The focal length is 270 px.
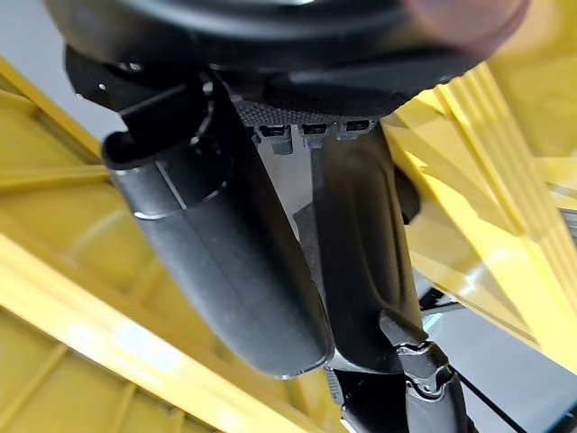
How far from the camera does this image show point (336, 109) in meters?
0.073

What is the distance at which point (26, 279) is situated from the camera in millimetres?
193

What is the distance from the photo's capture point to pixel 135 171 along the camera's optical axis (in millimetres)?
52

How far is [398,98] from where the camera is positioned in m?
0.068

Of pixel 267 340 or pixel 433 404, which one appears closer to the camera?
pixel 267 340

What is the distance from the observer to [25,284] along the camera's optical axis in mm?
196

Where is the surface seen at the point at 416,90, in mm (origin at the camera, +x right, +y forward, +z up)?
(30, 64, 32)

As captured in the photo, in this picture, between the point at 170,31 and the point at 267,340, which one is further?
the point at 267,340

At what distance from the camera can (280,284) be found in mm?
73

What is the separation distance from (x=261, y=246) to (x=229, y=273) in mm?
10

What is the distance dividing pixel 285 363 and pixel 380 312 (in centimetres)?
17.8

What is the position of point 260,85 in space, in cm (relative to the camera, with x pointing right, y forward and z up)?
(-0.6, 6.2, 3.2)

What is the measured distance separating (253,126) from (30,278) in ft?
0.690

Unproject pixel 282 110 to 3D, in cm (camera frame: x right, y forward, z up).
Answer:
(-0.1, 7.5, 3.2)

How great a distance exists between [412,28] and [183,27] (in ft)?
0.125

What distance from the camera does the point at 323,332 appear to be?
0.090 metres

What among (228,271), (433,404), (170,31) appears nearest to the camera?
(170,31)

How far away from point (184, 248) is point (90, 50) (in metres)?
0.041

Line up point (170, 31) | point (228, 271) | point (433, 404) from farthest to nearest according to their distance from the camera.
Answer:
1. point (433, 404)
2. point (228, 271)
3. point (170, 31)

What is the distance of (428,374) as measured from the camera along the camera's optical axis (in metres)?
0.202

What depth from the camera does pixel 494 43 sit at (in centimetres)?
5.0

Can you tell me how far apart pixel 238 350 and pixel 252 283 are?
0.027 meters

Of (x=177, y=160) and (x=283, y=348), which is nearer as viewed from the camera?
(x=177, y=160)
